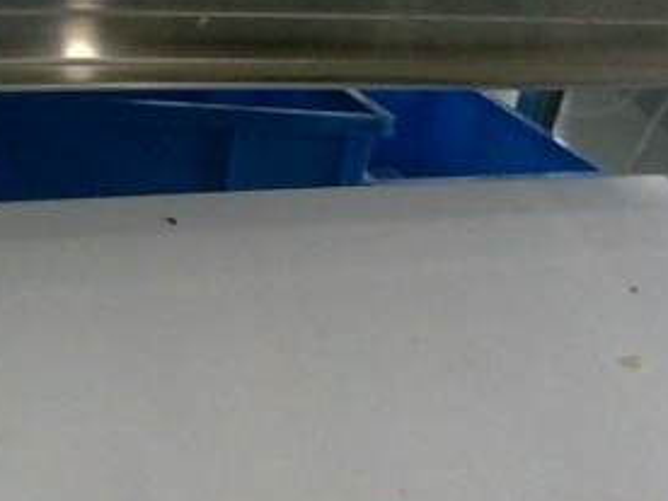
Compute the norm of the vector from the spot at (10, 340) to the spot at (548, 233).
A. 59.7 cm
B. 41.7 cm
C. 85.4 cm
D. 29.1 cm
D.
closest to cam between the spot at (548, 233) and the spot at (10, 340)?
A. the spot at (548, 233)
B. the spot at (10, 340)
B.
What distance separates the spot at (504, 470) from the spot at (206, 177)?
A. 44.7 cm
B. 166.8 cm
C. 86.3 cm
A.
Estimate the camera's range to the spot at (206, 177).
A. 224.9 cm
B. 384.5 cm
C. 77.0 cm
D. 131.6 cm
C.
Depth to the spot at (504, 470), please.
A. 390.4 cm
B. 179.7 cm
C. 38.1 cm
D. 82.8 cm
C.
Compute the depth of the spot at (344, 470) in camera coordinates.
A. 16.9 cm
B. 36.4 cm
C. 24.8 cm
B.
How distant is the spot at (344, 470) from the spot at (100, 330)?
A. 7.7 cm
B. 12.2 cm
B.
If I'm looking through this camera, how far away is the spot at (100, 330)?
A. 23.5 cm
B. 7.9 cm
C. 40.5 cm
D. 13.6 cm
C.
